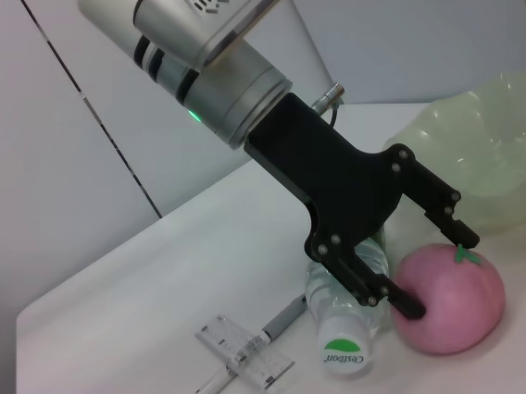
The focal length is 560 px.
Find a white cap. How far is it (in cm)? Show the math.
Position in the image: (344, 338)
Opposite edges: (344, 315), (344, 373)
Span in the image = 373 − 315 = 58 px
Real span ≈ 3.4 cm
Depth = focal length × real span / span in the image = 560 × 3.4 / 58 = 32.8 cm
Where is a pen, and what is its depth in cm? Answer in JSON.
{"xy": [285, 317], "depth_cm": 44.1}
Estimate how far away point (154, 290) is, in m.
0.63
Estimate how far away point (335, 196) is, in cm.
32.1
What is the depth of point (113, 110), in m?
0.84
